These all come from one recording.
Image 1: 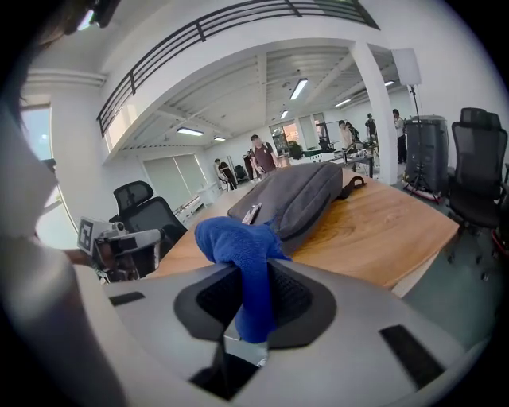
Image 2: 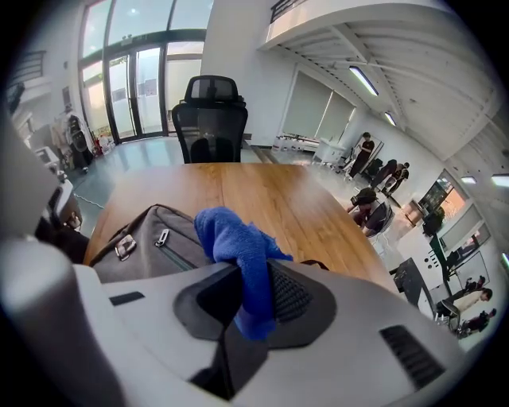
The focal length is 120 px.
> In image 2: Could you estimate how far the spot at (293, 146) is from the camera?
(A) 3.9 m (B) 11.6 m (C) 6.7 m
A
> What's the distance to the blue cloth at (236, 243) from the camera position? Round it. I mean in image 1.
0.1 m
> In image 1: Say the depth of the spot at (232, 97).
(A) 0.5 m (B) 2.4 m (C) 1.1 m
B
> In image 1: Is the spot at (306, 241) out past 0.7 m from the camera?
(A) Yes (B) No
B
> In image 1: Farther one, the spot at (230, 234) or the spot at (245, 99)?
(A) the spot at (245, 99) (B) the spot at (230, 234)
A
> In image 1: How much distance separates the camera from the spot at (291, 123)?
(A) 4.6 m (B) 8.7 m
A
